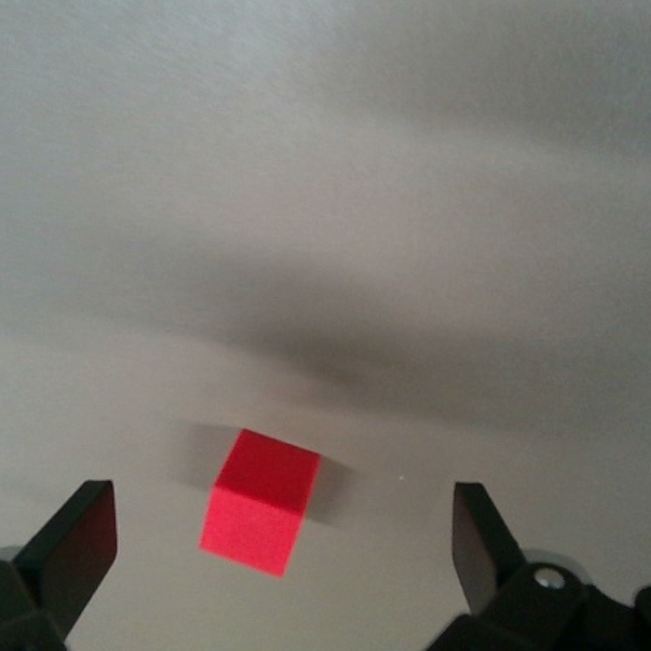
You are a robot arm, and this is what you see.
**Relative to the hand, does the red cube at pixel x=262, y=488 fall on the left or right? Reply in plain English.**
To reach the red cube at pixel x=262, y=488, the hand has to go left.

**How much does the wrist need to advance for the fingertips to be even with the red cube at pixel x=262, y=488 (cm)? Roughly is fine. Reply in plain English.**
Moving straight along its axis, the tool tip reaches the level of the red cube at pixel x=262, y=488 after 4 centimeters.

